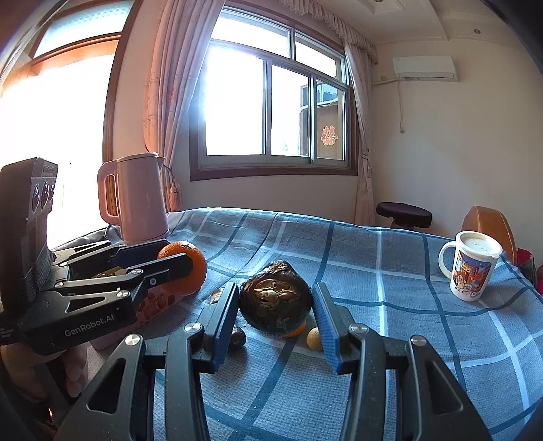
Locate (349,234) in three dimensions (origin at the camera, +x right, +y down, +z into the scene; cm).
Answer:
(15.3, 0.2, 40.3)

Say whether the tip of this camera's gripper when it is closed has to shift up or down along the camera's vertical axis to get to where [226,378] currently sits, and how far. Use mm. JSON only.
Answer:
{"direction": "down", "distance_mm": 98}

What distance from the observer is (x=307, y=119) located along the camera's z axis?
5.672 ft

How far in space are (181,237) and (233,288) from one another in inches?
16.72

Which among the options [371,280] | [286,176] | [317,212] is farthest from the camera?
[317,212]

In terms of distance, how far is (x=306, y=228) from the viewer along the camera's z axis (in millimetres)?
438

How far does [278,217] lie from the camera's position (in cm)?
47.2

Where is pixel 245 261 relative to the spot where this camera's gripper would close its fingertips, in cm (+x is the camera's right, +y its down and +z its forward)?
(-5.5, 1.4, 25.6)

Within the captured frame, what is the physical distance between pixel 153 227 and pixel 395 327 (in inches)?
21.17

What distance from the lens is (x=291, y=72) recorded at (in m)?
1.461

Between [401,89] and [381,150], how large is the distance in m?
0.873

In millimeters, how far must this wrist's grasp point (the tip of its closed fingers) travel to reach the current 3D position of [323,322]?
46

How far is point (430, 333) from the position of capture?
0.185 meters

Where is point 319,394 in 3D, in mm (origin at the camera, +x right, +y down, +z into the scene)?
(40, 141, 140)

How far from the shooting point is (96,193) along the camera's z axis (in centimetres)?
89.0

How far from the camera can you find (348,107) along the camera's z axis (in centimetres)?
193.6

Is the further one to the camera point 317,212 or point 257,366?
point 317,212

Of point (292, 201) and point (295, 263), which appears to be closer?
point (295, 263)

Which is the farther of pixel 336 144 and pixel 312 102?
pixel 336 144

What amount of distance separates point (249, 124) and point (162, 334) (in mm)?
1540

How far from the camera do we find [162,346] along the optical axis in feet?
0.221

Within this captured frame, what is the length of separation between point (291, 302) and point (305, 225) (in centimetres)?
34.5

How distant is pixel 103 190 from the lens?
0.390 m

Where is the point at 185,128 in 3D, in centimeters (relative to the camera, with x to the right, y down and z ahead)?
(-52.6, -62.7, 104.7)

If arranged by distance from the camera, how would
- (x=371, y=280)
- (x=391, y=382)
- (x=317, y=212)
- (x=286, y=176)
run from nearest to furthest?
(x=391, y=382) < (x=371, y=280) < (x=286, y=176) < (x=317, y=212)

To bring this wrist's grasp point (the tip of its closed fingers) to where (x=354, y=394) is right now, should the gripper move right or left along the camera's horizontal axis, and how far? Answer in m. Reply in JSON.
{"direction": "right", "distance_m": 0.023}

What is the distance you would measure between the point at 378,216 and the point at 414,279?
2.149 meters
